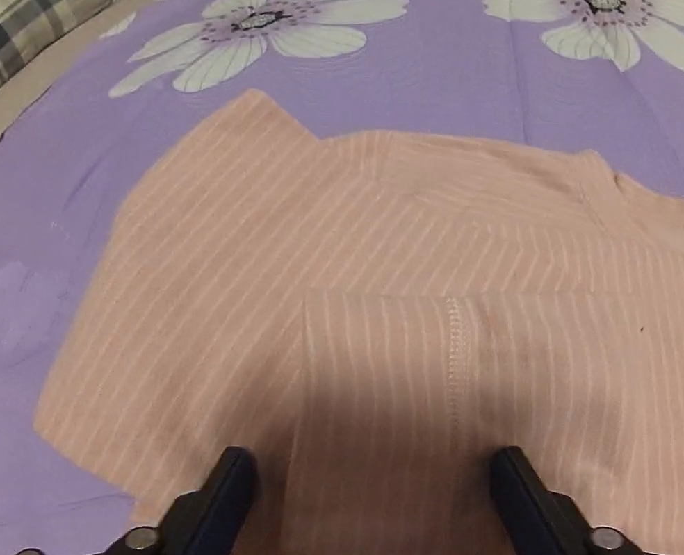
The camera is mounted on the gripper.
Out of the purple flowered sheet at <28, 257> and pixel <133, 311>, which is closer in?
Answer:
pixel <133, 311>
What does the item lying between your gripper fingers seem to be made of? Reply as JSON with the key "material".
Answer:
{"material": "fabric"}
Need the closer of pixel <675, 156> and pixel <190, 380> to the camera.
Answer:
pixel <190, 380>
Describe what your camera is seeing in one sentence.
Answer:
A peach-coloured garment with pale stripes lies partly folded on a purple sheet with large white flowers, with two dark gripper fingers in front of it.
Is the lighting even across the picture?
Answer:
No, a shadow darkens the area near the bottom, between and around the gripper fingers.
